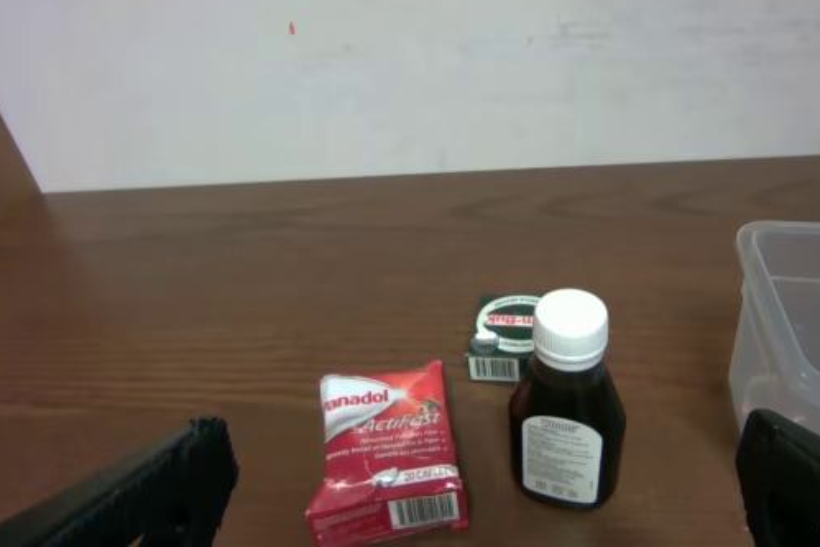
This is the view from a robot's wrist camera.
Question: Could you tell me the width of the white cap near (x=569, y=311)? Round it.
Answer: 1in

